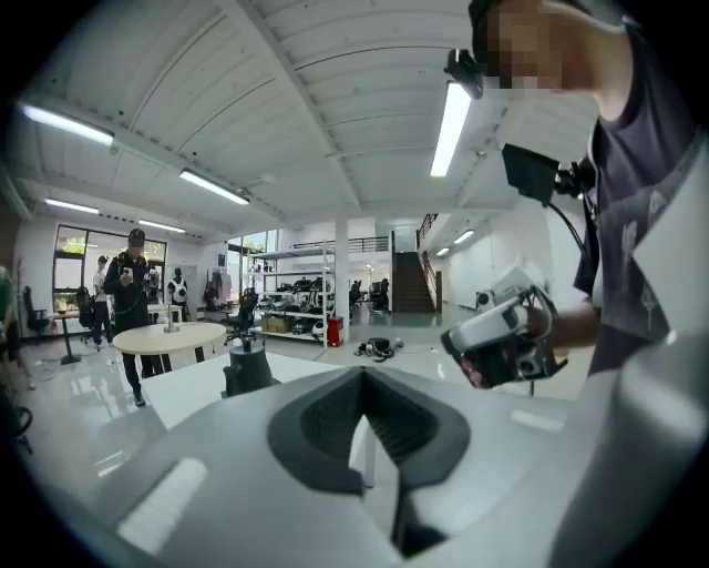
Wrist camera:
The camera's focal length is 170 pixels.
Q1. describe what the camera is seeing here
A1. A fisheye view of a bright, white-walled workspace with a person holding a handheld device at the right, a few people and a round table at the left, and shelving and a staircase in the back.

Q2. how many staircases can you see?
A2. There is one staircase, at the back of the room.

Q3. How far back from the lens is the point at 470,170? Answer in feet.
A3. 6.7 feet

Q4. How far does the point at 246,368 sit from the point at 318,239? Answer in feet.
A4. 17.7 feet

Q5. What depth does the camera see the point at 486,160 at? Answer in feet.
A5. 5.2 feet

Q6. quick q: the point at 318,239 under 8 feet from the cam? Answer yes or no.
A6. no

